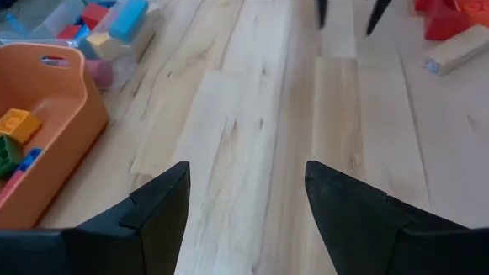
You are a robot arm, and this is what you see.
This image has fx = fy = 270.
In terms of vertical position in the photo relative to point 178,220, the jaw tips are further up.
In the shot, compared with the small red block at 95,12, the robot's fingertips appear lower.
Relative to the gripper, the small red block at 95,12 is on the left.
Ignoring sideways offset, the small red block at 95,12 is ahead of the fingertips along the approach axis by 11.9 inches.
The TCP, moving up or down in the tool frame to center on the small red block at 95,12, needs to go 3.1 inches up.
